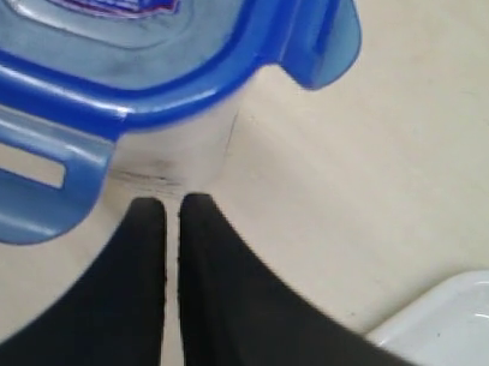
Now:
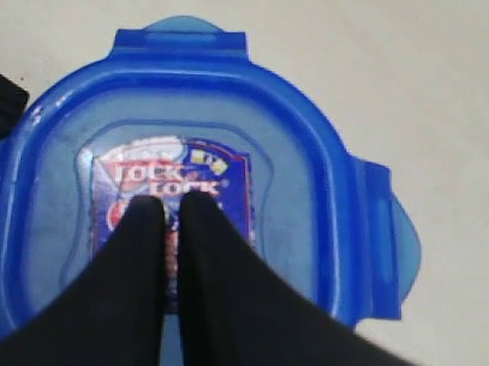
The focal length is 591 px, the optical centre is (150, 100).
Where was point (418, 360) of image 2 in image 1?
[386, 217]
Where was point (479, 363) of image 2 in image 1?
[447, 220]
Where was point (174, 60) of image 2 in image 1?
out of view
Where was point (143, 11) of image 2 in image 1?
out of view
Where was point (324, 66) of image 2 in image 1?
out of view
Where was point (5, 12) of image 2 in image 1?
out of view
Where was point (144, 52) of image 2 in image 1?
out of view
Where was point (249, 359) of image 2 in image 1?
on the gripper
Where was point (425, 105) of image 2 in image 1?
out of view
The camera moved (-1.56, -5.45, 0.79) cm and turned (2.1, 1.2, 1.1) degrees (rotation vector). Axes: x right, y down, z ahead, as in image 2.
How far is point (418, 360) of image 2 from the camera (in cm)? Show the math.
Same point in image 1: (386, 217)
Lens distortion: small
Without the rotation = (386, 217) rotated by (-2.1, -1.2, -1.1) degrees = (376, 234)
Parallax in y = 234 - 360 = -126 px
Pixels from centre = 234 - 100 = 134 px
Depth = (focal length · move down - pixels from centre · move ahead) / parallax = (591 · (-5.45) - 134 · 0.79) / (-126) = (-3220.95 - 105.86) / (-126) = -3326.81 / (-126) = 26.4 cm
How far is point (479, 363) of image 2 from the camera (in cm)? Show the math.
Same point in image 1: (447, 220)
Lens distortion: small
Without the rotation = (447, 220) rotated by (-2.1, -1.2, -1.1) degrees = (436, 236)
Parallax in y = 236 - 363 = -127 px
Pixels from centre = 236 - 100 = 136 px
Depth = (focal length · move down - pixels from centre · move ahead) / parallax = (591 · (-5.45) - 136 · 0.79) / (-127) = (-3220.95 - 107.44) / (-127) = -3328.39 / (-127) = 26.2 cm
